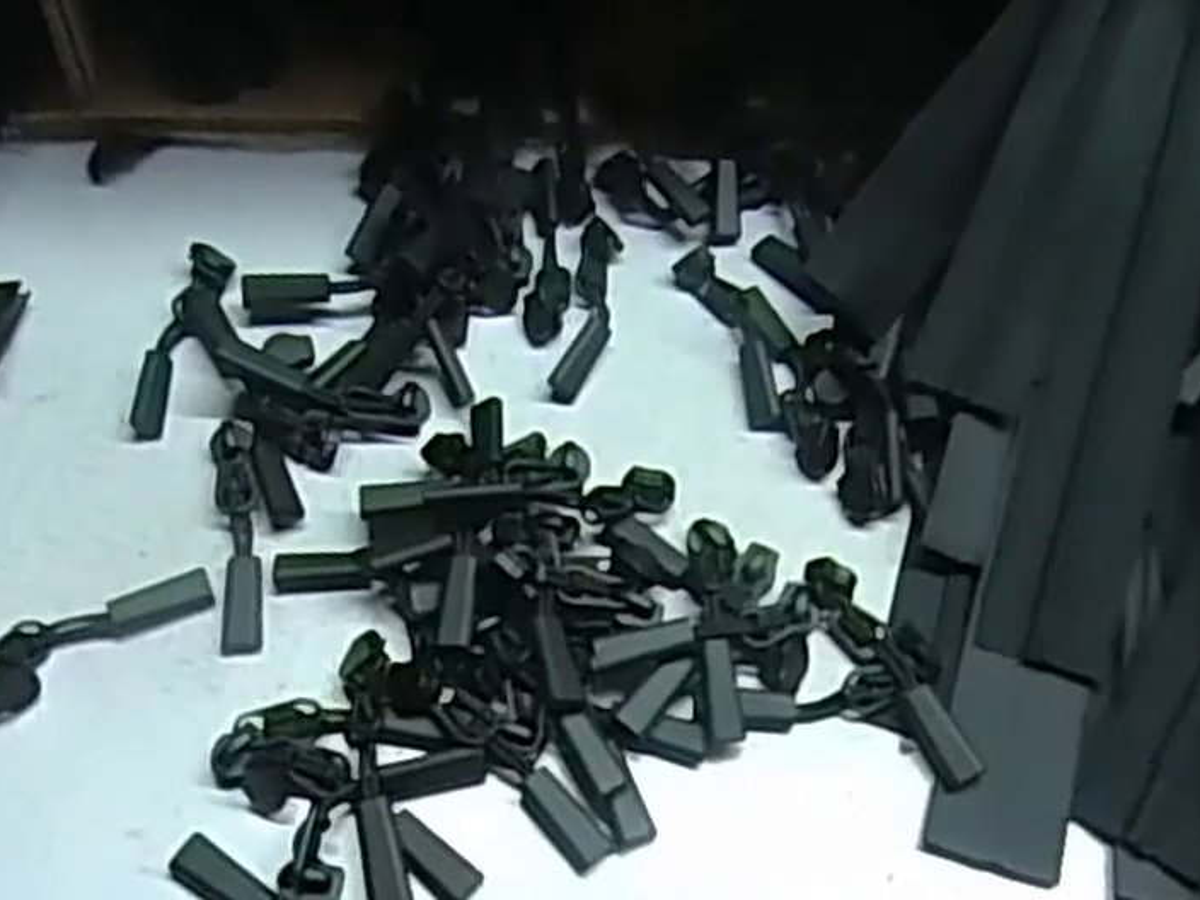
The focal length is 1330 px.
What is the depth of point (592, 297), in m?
0.367
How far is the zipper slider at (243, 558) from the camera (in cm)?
32.8
